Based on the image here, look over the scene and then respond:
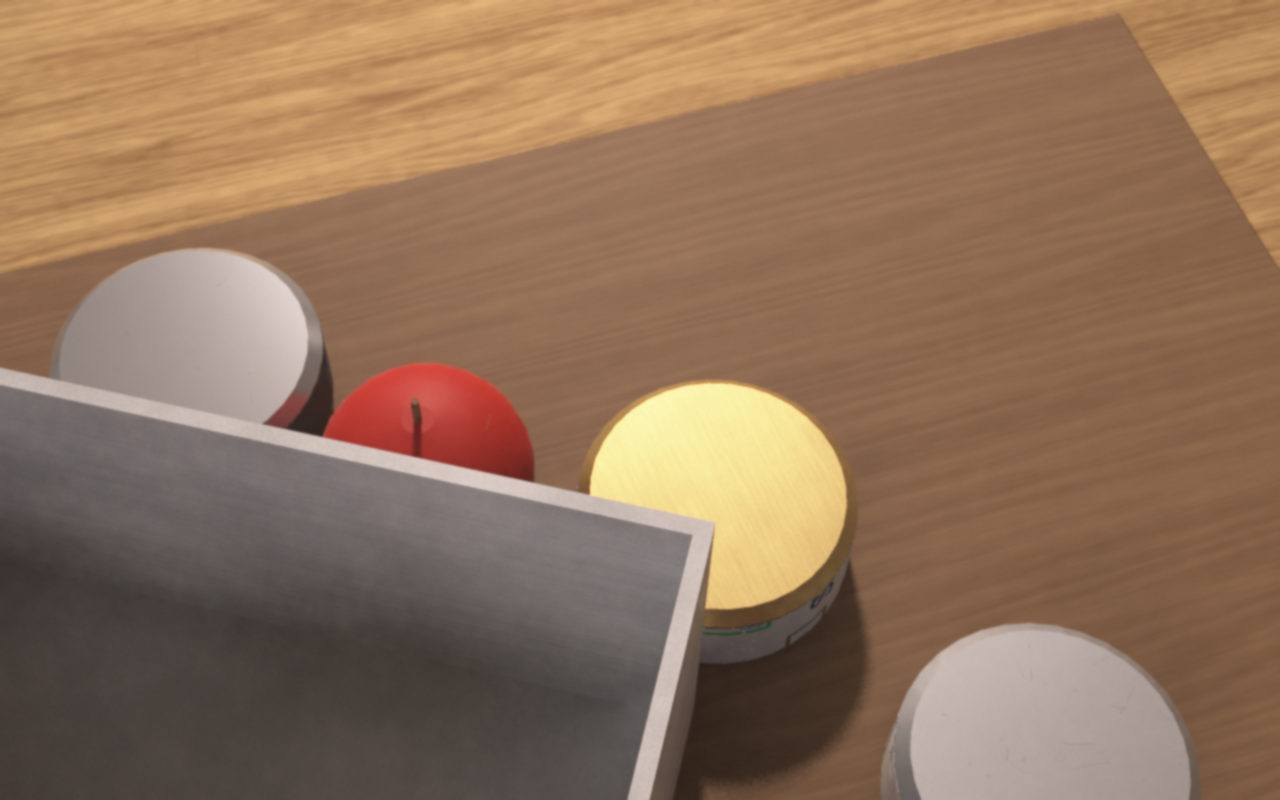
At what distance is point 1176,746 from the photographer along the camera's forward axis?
0.482 m

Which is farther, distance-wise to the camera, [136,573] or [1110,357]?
[1110,357]

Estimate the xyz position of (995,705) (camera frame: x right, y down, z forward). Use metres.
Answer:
(0.100, 0.086, 0.488)

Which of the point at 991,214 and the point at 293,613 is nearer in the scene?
the point at 293,613

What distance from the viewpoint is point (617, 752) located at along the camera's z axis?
51.2 centimetres

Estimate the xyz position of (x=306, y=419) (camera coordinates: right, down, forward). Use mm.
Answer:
(-105, 6, 546)

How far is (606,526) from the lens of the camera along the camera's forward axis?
425mm

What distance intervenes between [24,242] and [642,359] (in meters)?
1.064

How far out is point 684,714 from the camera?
47.0 cm

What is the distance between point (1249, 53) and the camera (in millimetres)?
1644

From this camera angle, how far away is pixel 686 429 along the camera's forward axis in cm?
53.3

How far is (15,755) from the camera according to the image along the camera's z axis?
50.8cm

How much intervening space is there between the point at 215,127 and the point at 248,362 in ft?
3.571

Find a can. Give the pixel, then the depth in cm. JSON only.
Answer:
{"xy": [751, 496], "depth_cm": 52.1}

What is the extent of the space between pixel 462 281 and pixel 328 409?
0.232ft

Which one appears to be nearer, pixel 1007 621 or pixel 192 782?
pixel 192 782

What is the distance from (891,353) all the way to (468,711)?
0.189m

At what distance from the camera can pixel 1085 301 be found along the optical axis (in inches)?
23.79
